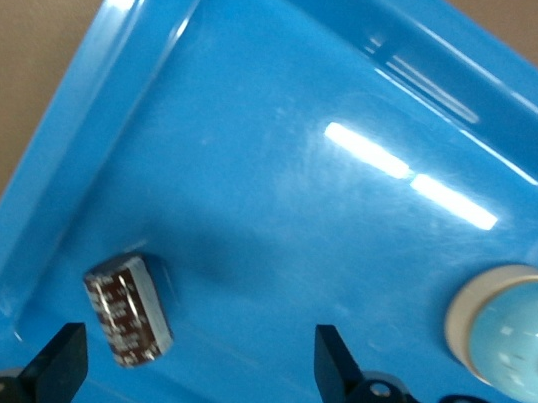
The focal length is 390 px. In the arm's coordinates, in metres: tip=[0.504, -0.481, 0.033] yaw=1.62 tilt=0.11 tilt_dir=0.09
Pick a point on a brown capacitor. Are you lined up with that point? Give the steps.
Brown capacitor: pixel (127, 310)
Going straight down, the gripper lands at: (204, 304)
Offset right in the image ≈ -0.032 m
Offset up in the image ≈ 0.013 m
Image right, in the arm's axes = (cos(yaw), sin(yaw)) = (cos(1.62), sin(1.62)) = (-0.049, 0.999)
Image up, in the arm's axes = (-sin(yaw), cos(yaw)) = (-0.999, -0.049)
Move = offset right · image right + offset up · image up = -0.032 · (-0.049, 0.999) + 0.013 · (-0.999, -0.049) = (-0.011, -0.033) m
Target = tip + move = (0.504, -0.481) + (-0.011, -0.033) = (0.493, -0.514) m
Length of the move = √((-0.011)² + (-0.033)²) = 0.035 m
Lined up (within 0.02 m)? 0.035 ≥ 0.02, so no
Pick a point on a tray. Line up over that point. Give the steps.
Tray: pixel (83, 104)
Going straight down, the gripper lands at: (204, 304)
Offset right in the image ≈ -0.043 m
Offset up in the image ≈ 0.101 m
Image right, in the arm's axes = (cos(yaw), sin(yaw)) = (cos(1.62), sin(1.62)) = (-0.049, 0.999)
Image up, in the arm's axes = (-sin(yaw), cos(yaw)) = (-0.999, -0.049)
Move = offset right · image right + offset up · image up = -0.043 · (-0.049, 0.999) + 0.101 · (-0.999, -0.049) = (-0.099, -0.048) m
Target = tip + move = (0.504, -0.481) + (-0.099, -0.048) = (0.405, -0.529) m
Length of the move = √((-0.099)² + (-0.048)²) = 0.110 m
Lined up before the move (within 0.02 m)? 0.110 ≥ 0.02, so no
